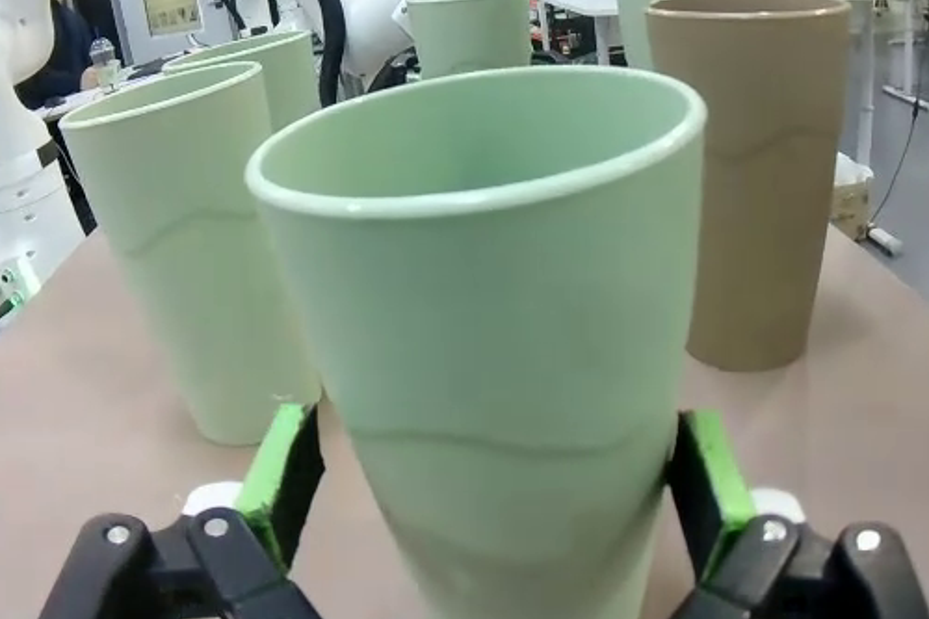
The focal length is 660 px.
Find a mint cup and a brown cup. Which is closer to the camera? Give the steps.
Mint cup: pixel (502, 398), depth ≈ 9.7 cm
Brown cup: pixel (762, 54), depth ≈ 21.3 cm
Comparison: 9.7 < 21.3
Answer: mint cup
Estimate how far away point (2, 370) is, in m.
0.378
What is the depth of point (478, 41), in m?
0.446
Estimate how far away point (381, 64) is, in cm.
69.3
